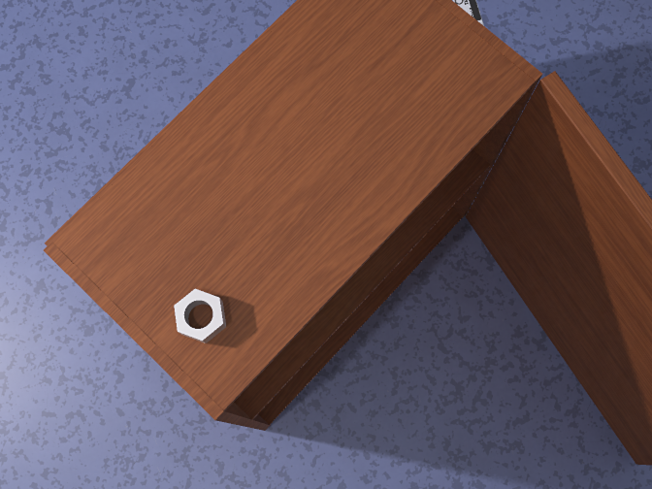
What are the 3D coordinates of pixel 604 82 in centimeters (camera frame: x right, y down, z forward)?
(35.5, -20.6, 105.1)

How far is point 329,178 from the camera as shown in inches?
24.20

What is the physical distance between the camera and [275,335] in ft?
1.93

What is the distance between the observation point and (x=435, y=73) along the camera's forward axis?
0.63 metres

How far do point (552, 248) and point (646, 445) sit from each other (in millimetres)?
249

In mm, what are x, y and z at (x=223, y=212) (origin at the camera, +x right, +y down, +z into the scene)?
(-76, -23, 609)

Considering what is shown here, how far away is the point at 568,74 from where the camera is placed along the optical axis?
1.05 metres

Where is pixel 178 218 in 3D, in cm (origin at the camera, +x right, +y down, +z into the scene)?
(-10.9, -1.9, 60.9)

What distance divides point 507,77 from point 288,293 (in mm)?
236

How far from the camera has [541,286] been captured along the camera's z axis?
894mm

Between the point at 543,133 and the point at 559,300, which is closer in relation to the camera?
the point at 543,133

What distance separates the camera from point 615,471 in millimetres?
938

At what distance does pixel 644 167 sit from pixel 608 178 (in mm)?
447

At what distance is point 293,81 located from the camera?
0.63 metres

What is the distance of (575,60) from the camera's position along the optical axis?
1.06 meters

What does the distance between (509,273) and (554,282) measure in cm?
12.2

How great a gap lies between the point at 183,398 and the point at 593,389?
1.538 feet

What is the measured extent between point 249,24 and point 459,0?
33.0cm

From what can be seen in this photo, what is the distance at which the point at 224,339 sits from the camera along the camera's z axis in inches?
23.12
